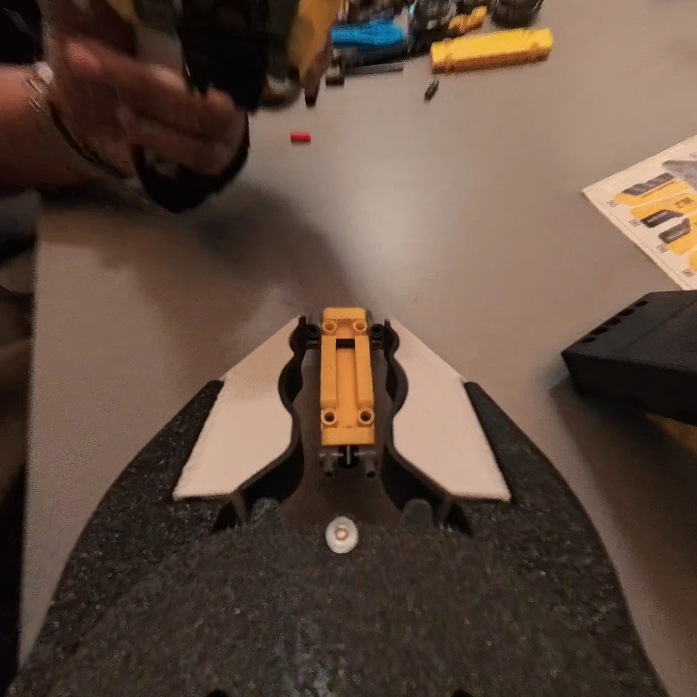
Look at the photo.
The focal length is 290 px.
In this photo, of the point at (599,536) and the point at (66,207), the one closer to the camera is the point at (599,536).
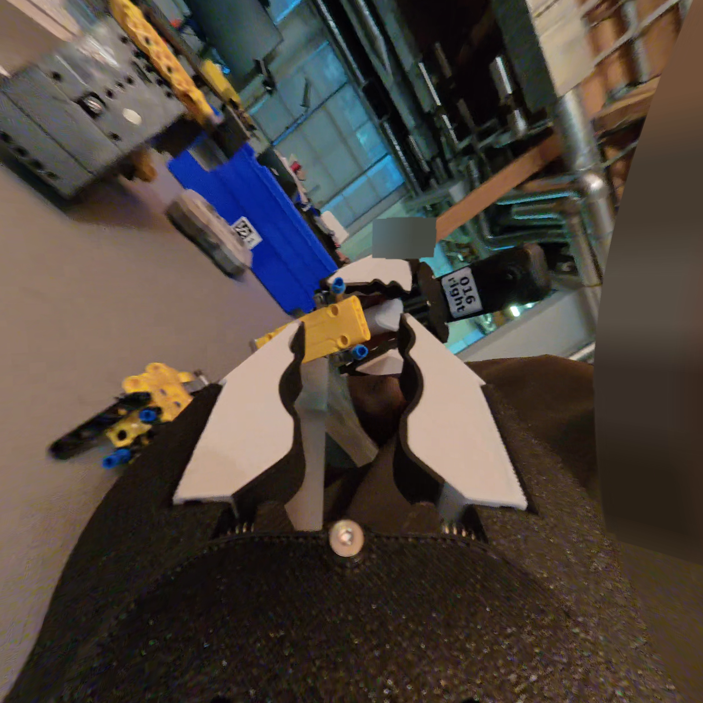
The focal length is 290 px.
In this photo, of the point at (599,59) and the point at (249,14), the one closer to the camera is the point at (599,59).
